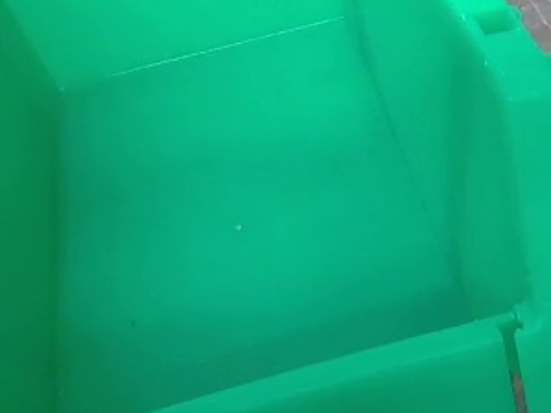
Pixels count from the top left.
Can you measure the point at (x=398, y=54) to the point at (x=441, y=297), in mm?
It's about 60 mm.
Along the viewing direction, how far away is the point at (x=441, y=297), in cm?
I'd say 17.3 cm.
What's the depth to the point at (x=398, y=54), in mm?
Its depth is about 174 mm.
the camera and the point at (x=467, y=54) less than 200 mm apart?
yep
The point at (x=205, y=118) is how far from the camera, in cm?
The point at (x=205, y=118) sits about 23.1 cm away.
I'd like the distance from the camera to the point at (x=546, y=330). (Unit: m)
That's 0.115 m.
